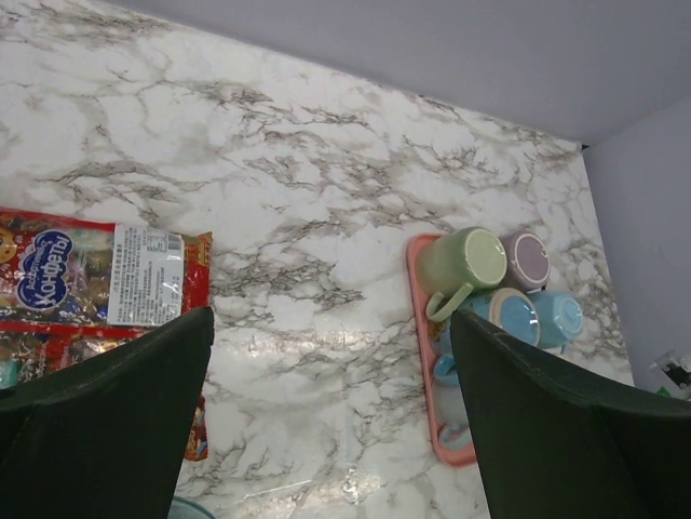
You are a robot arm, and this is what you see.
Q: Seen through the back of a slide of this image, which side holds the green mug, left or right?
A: Left.
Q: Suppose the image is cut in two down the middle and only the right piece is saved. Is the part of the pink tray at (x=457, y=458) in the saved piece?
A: Yes.
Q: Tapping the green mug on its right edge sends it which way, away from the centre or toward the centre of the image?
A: Toward the centre.
